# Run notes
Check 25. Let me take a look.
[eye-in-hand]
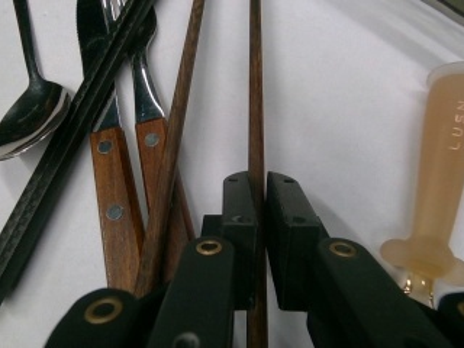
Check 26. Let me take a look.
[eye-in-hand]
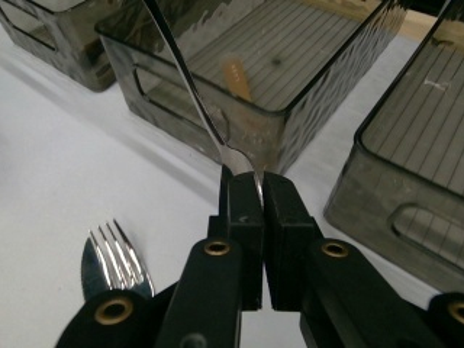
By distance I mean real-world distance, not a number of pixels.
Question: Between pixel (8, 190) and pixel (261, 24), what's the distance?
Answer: 0.291m.

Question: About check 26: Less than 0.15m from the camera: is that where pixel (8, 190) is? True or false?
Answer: False.

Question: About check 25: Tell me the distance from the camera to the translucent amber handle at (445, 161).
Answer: 0.111m.

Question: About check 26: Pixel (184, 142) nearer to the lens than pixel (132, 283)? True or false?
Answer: False.

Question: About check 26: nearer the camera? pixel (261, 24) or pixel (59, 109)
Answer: Pixel (59, 109).

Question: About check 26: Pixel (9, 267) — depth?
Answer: 0.199m.

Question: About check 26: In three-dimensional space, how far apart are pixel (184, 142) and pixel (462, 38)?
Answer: 0.285m.

